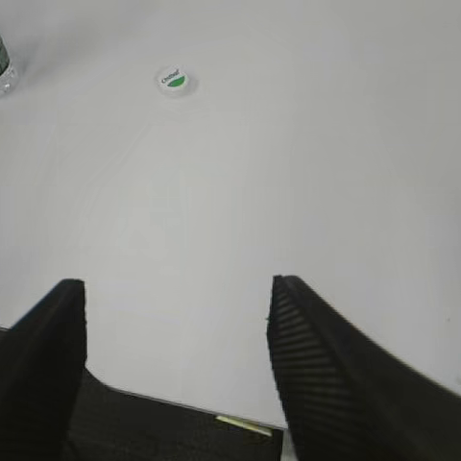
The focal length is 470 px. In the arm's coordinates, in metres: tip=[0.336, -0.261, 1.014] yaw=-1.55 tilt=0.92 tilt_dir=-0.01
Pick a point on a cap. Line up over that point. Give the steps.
Cap: pixel (175, 81)
Where the gripper would land: (154, 444)
Error right in the picture ≈ 0.012 m
Error up in the picture ≈ 0.292 m
Picture right, in the arm's axes = (cos(yaw), sin(yaw)) = (cos(-1.55), sin(-1.55)) = (0.021, -1.000)
Picture up, in the arm's axes = (-sin(yaw), cos(yaw)) = (1.000, 0.021)
Move = error right * picture right + error up * picture up = 0.012 * (0.021, -1.000) + 0.292 * (1.000, 0.021) = (0.292, -0.006) m
New position = tip + move = (0.336, -0.261) + (0.292, -0.006) = (0.628, -0.267) m
Length of the move = sqrt(0.292^2 + (-0.006)^2) = 0.292 m
Already lined up (within 0.02 m)? 0.292 >= 0.02, so no
